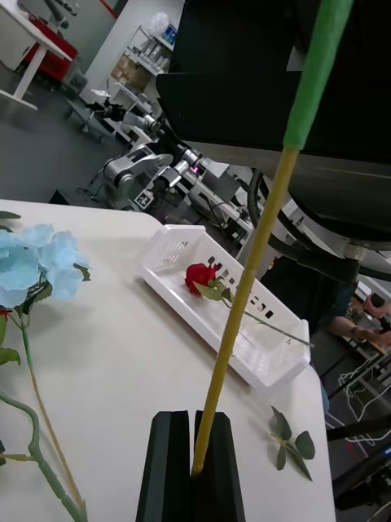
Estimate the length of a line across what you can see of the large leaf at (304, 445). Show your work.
Physical size ~ 4.1 cm
Endpoints: (300, 435), (311, 458)
Apparent size = sqrt((311 - 300)**2 + (458 - 435)**2) = 25 px
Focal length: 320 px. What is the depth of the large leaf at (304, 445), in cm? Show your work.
Distance = focal length * physical size / apparent size = 320 * 4.1 / 25 = 52.5 cm
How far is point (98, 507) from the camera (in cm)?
26.9
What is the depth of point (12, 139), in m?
2.83
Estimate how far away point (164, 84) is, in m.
0.09
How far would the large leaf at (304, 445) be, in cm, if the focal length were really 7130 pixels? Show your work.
Distance = focal length * physical size / apparent size = 7130 * 4.1 / 25 = 1169.3 cm
